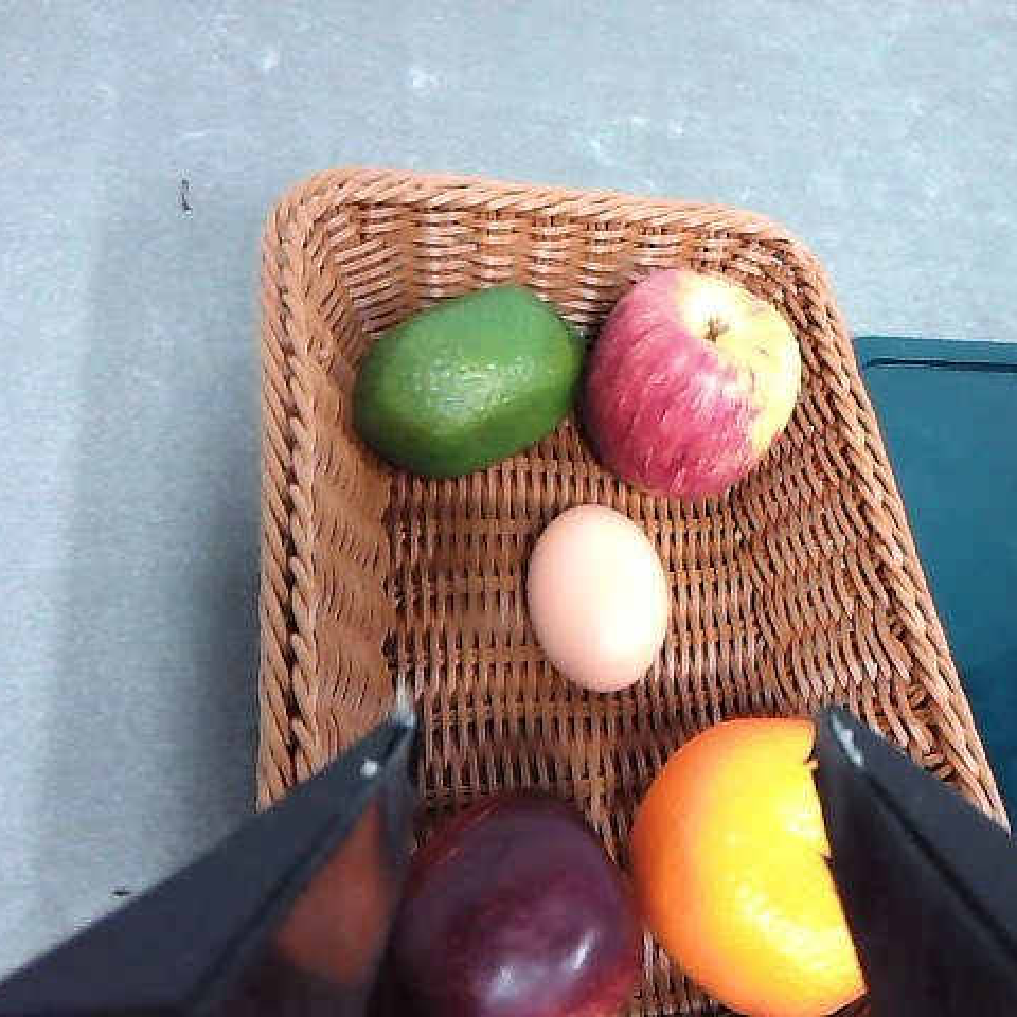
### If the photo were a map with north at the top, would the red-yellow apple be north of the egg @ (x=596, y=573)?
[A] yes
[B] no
[A] yes

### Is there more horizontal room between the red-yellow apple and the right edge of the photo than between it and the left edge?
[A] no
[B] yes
[A] no

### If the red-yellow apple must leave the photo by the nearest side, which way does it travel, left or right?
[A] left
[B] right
[B] right

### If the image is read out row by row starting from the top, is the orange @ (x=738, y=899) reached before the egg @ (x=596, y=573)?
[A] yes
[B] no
[B] no

